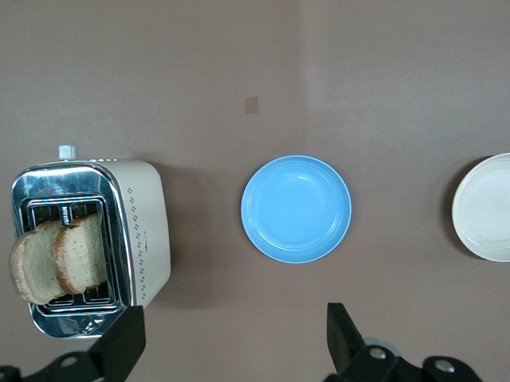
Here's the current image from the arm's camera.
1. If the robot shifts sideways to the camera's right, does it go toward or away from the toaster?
Away from.
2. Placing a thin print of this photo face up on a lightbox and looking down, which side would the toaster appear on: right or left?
Left.
